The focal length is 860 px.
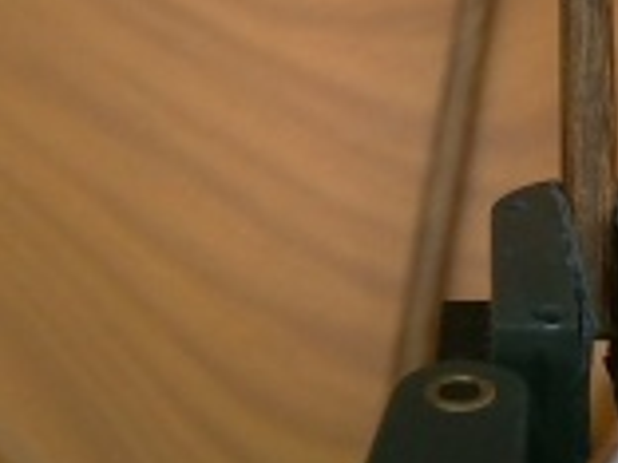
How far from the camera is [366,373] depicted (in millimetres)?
160

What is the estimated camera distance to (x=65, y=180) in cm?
18.2

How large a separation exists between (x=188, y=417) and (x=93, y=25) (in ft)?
0.271

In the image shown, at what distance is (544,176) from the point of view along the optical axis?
161mm

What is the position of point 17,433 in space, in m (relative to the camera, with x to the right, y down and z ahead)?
(-0.050, 0.036, 0.173)

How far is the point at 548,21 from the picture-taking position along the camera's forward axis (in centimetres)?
16.8

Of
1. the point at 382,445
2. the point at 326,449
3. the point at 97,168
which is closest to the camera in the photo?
the point at 382,445

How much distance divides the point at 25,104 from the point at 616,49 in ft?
0.389

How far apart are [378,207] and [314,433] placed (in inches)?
1.69

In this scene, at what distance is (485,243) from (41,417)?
87mm

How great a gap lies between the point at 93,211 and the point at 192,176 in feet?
0.065

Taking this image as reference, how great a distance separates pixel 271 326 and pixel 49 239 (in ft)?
0.154

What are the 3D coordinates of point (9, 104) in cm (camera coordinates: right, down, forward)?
(-5.8, -2.6, 18.9)

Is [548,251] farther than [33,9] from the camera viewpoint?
No

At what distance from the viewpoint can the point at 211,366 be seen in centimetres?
16.7

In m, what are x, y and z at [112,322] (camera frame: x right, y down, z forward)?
(-0.035, 0.017, 0.173)

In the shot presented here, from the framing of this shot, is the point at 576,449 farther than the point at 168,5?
No

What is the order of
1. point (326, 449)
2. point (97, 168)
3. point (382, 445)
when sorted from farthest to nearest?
1. point (97, 168)
2. point (326, 449)
3. point (382, 445)

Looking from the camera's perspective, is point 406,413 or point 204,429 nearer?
point 406,413

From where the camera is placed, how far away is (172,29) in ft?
0.608

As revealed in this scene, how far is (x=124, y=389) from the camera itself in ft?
0.557

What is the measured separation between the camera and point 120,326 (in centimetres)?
17.3

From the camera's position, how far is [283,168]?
0.173m
